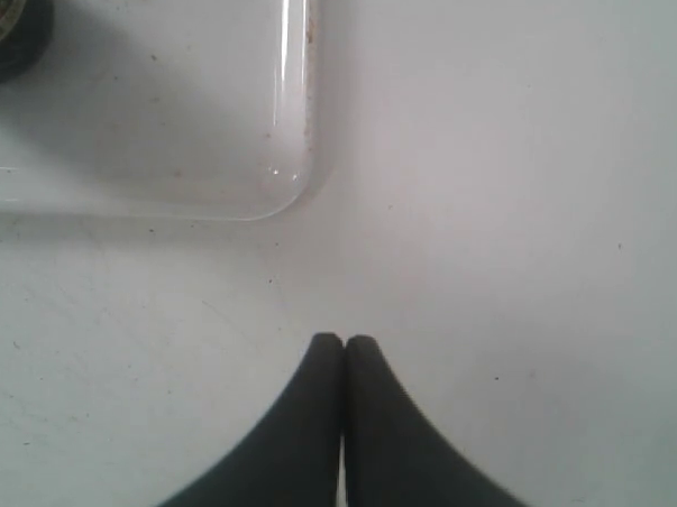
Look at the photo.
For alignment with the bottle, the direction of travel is left.
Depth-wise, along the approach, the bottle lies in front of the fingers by 125 millimeters.
